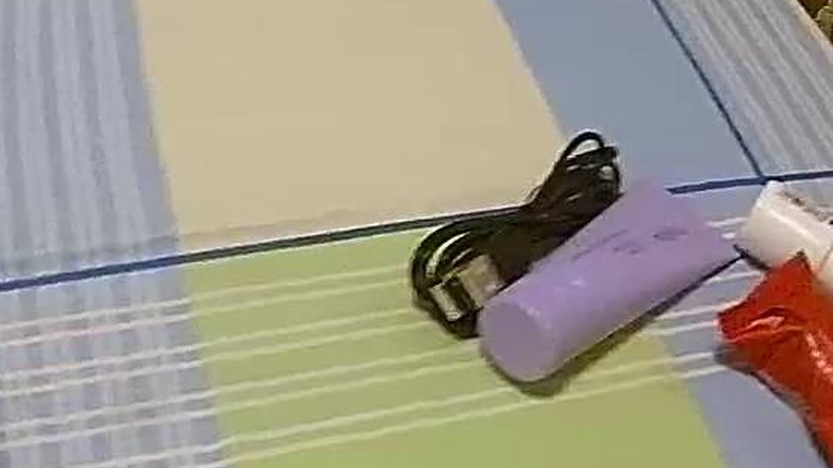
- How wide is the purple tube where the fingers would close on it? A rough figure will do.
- It measures about 3cm.
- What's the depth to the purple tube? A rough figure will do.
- Roughly 36cm.
